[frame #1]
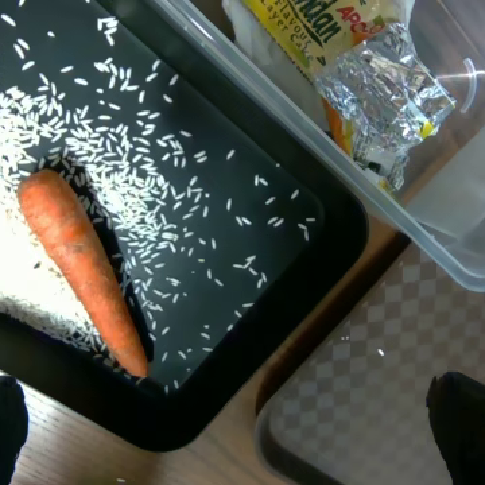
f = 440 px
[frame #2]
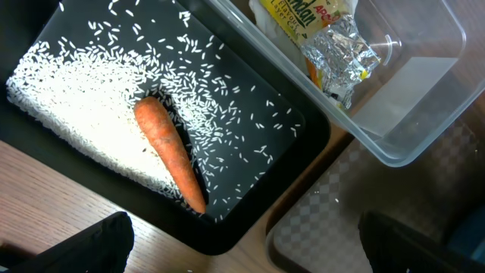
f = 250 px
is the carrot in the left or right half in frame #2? Left.
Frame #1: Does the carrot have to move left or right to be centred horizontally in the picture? Right.
